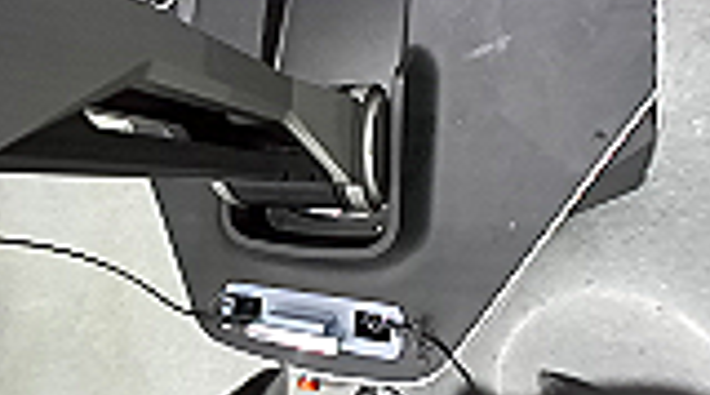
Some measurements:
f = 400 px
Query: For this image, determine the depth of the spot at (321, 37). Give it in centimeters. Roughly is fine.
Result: approx. 52 centimeters
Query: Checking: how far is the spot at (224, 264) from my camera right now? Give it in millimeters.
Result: approx. 498 millimeters
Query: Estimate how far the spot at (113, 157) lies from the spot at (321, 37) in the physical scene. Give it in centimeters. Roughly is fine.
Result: approx. 39 centimeters
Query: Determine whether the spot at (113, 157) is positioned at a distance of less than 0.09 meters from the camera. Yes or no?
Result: no
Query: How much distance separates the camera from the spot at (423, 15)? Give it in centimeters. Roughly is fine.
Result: approx. 42 centimeters
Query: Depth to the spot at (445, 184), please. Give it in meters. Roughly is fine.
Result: approx. 0.39 meters
